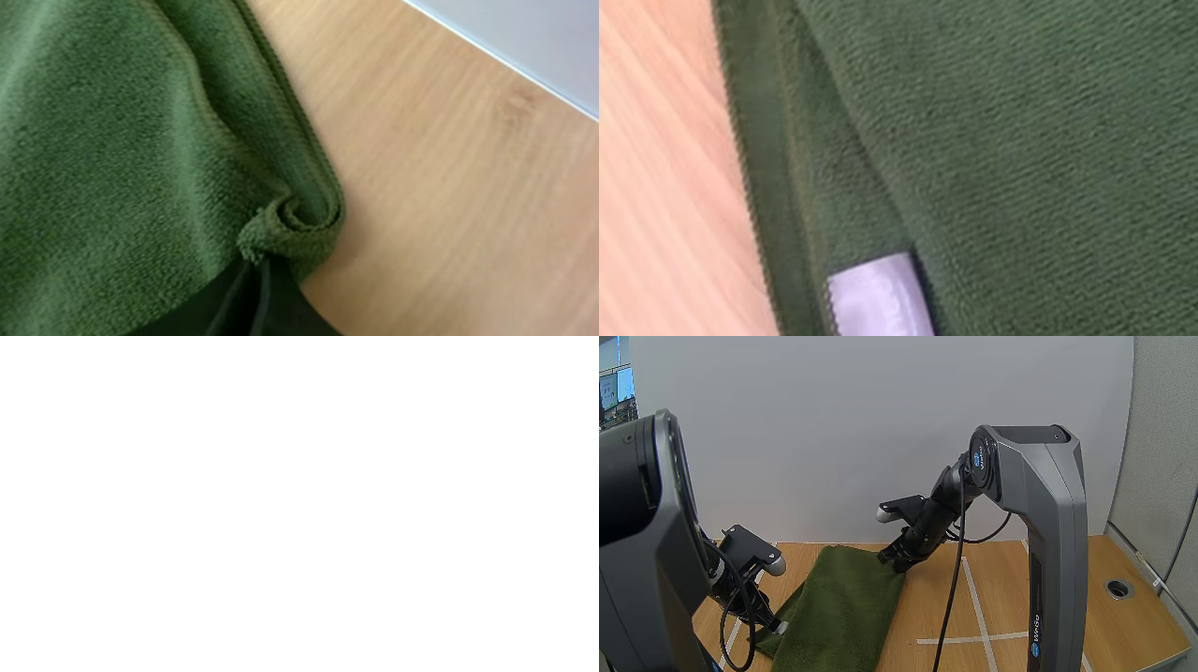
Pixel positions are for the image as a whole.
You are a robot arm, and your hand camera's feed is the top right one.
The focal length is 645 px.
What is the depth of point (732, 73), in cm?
18.7
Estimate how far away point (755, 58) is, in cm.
18.4
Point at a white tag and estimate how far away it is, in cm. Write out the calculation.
Location: (883, 323)
Edge pixels: (839, 335), (929, 309)
Size in pixels = √((929 − 839)² + (335 − 309)²) = 94 px
Real size ≈ 2.4 cm
Depth = focal length × real size / size in pixels = 645 × 2.4 / 94 = 16.5 cm
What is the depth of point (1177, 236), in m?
0.158
